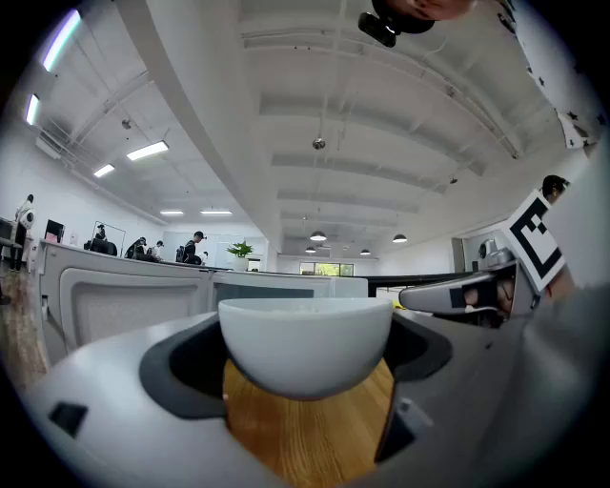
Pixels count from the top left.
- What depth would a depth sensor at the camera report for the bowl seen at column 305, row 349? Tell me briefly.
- Looks like 0.05 m.
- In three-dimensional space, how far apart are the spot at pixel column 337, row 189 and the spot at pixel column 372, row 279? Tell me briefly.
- The distance is about 3.10 m.
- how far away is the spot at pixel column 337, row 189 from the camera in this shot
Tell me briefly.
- I'd say 3.45 m.
